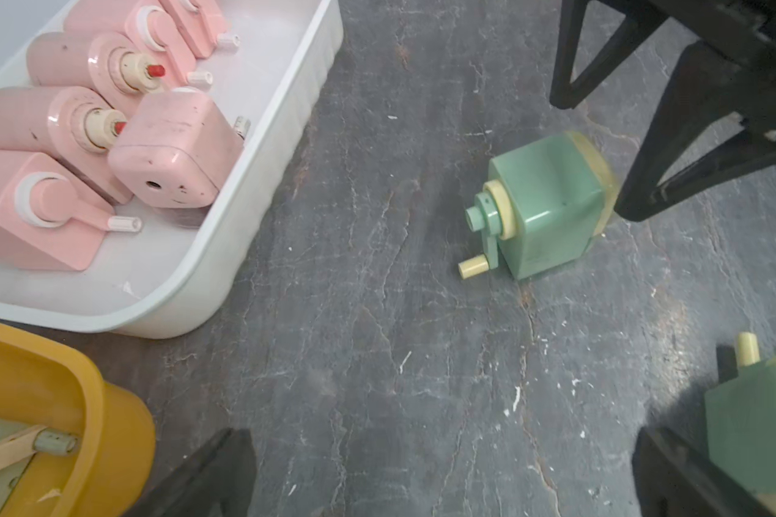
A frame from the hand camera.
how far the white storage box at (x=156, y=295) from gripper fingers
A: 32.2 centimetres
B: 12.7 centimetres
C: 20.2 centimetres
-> C: 20.2 centimetres
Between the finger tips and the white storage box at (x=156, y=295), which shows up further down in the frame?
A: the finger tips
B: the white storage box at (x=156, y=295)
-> A: the finger tips
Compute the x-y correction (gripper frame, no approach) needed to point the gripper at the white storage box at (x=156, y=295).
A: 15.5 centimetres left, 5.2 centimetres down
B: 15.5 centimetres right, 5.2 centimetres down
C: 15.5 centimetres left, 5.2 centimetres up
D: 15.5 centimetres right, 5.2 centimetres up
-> A: 15.5 centimetres left, 5.2 centimetres down
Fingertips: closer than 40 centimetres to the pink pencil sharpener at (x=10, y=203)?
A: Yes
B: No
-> A: Yes
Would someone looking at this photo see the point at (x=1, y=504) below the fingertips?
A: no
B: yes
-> B: yes
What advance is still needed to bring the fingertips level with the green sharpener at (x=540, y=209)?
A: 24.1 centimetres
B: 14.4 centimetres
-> B: 14.4 centimetres
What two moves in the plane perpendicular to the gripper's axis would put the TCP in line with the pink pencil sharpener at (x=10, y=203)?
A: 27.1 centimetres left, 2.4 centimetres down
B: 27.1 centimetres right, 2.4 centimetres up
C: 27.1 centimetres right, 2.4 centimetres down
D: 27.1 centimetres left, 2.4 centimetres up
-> A: 27.1 centimetres left, 2.4 centimetres down
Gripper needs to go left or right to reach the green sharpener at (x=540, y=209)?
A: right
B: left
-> A: right
